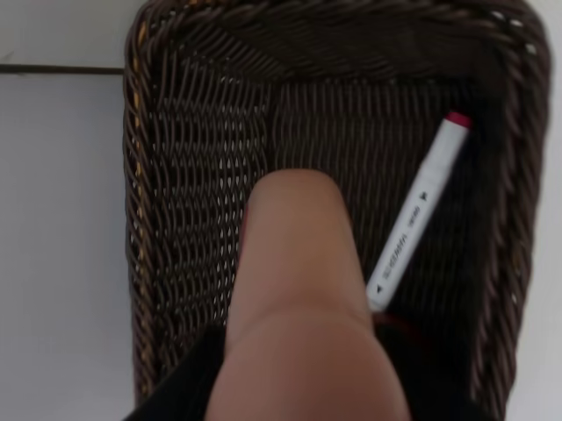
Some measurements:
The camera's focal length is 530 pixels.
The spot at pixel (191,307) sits 323 millimeters from the camera.
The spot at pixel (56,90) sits 312 millimeters from the camera.
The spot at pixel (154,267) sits 294 millimeters from the camera.
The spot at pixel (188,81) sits 277 millimeters from the camera.
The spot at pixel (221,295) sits 338 millimeters from the camera.
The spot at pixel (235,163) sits 314 millimeters from the camera.
